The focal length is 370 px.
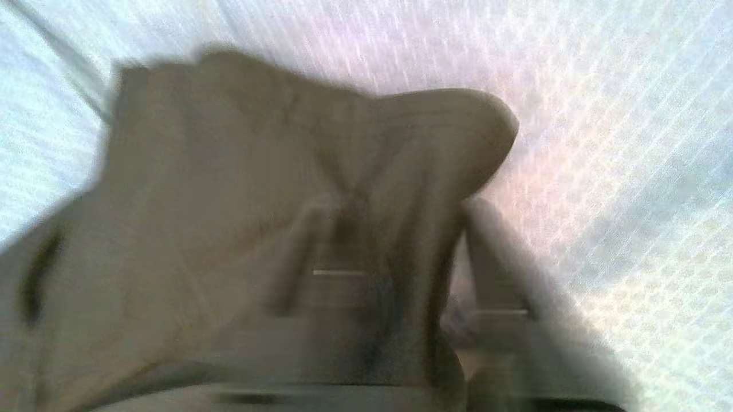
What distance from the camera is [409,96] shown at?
0.124m

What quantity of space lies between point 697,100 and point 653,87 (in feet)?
0.051

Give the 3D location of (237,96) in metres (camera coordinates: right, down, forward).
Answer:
(-0.044, -0.037, 0.123)

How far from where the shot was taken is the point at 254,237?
0.124 meters

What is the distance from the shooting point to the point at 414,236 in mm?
111

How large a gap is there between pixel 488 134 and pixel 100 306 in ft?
0.491

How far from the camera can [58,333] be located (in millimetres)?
131

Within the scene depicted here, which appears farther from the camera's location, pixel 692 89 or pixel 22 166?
pixel 22 166

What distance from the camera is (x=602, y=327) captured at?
0.518ft

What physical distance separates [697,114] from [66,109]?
0.920 feet

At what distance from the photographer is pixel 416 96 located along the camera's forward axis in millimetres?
124

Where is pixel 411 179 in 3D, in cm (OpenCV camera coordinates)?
(1.3, -0.9, 11.4)

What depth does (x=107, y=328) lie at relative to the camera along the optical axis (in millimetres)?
131

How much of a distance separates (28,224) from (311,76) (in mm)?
193

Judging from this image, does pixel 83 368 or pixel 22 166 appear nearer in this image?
pixel 83 368

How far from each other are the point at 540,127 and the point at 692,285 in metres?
0.088

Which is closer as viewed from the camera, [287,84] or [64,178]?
[287,84]

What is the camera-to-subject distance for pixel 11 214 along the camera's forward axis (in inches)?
7.95

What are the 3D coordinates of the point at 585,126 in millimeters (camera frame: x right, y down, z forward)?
(85, -32, 143)

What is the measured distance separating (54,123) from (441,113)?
19.9 centimetres

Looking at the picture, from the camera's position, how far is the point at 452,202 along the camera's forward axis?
11.0cm
